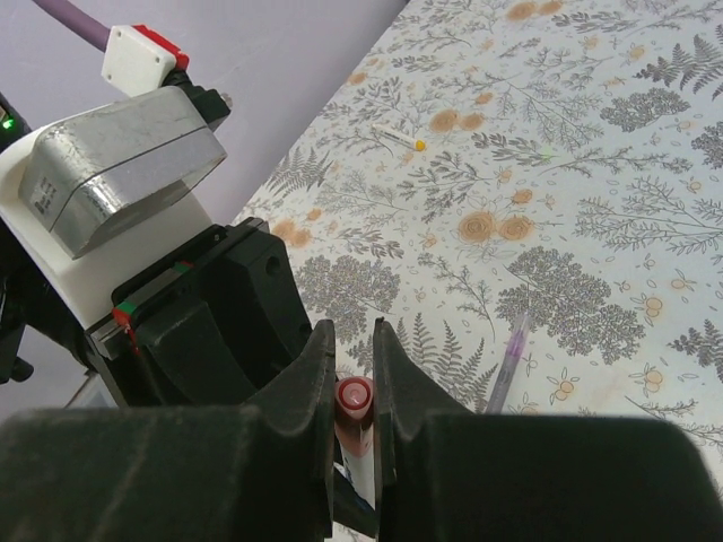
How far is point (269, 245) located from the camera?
16.4 cm

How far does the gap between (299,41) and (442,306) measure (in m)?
0.514

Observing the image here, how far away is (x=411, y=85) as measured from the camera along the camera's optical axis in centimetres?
64.4

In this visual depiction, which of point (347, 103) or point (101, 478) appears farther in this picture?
point (347, 103)

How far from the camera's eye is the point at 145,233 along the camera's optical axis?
144 mm

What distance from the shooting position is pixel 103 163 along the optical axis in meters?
0.100

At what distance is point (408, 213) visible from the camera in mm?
525

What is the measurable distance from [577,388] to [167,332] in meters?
0.322

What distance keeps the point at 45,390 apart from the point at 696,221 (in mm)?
830

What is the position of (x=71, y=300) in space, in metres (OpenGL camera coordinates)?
(-0.086, -0.007, -0.130)

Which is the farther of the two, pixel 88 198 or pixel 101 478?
pixel 88 198

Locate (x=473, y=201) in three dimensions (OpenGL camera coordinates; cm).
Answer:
(12.3, 8.2, -48.6)

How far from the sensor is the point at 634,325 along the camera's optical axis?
34.9 centimetres

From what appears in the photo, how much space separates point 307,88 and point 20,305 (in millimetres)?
638

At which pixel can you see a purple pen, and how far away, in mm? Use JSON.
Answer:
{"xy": [508, 361], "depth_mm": 375}

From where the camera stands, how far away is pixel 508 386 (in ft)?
1.214

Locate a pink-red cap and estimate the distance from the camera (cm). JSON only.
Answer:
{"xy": [353, 395], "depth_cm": 11.9}

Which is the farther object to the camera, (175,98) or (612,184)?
(612,184)

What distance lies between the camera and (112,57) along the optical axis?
0.431 ft
